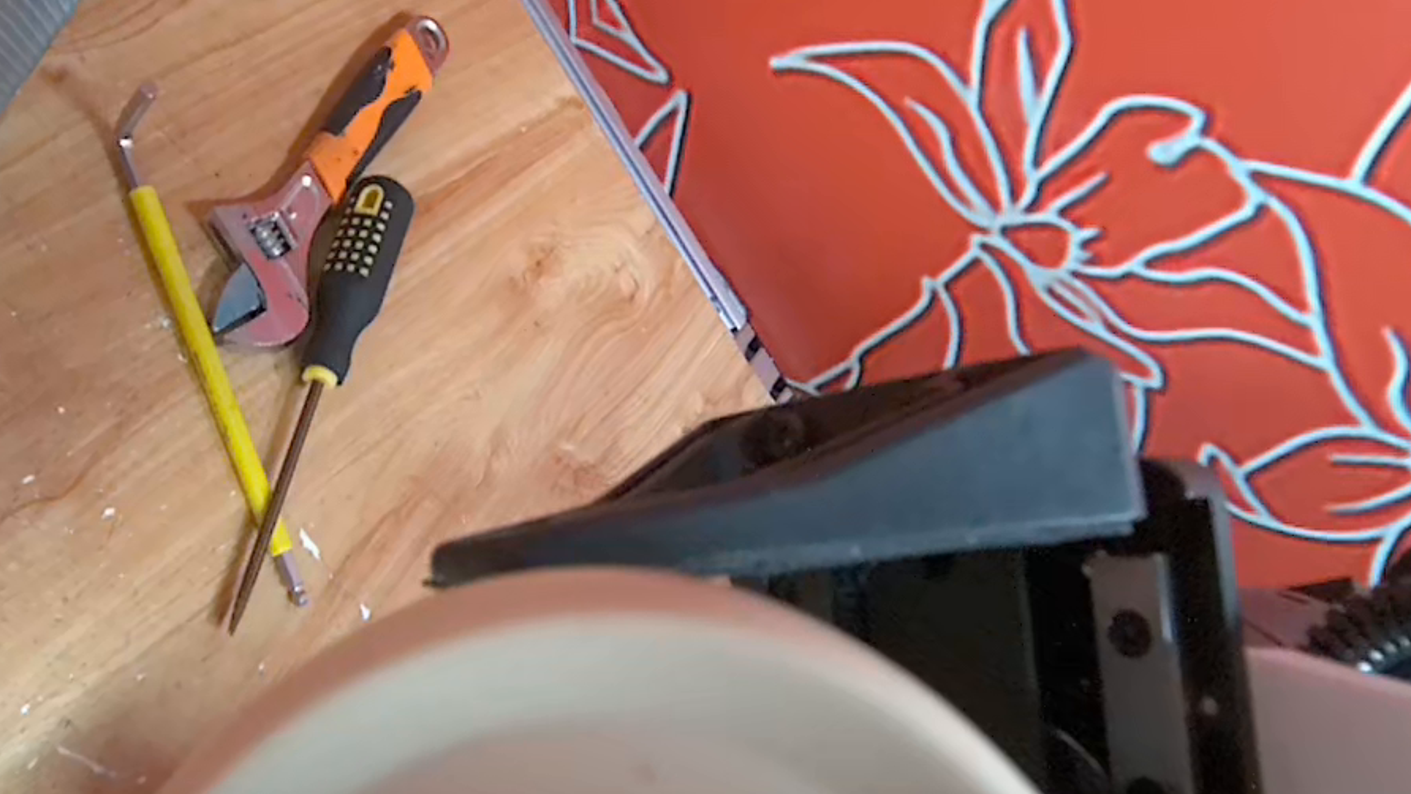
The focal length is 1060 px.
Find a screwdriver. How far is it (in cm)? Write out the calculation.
Location: (369, 226)
Edges: (232, 632), (383, 177)
Span in pixels = sqrt((383 - 232)**2 + (632 - 177)**2) = 479 px
Physical span ~ 18.7 cm
Distance = focal length * physical span / span in pixels = 1060 * 18.7 / 479 = 41.4 cm
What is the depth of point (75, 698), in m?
0.34
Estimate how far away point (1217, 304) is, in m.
0.58
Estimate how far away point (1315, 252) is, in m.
0.54
